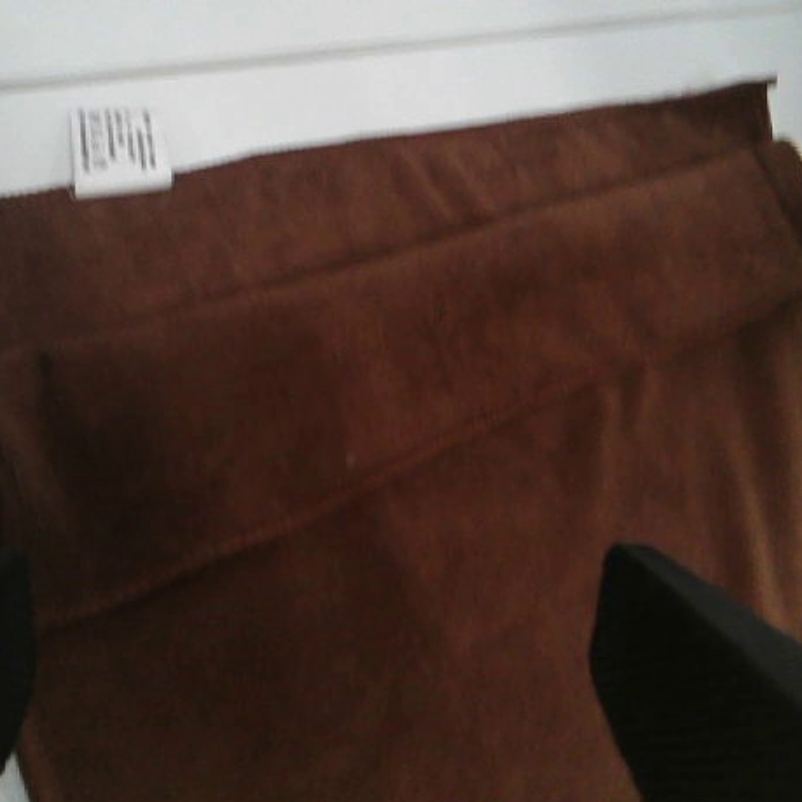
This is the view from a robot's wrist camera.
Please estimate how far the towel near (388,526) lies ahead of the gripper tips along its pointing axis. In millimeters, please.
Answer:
100
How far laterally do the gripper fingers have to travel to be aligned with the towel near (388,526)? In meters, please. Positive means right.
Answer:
+0.021
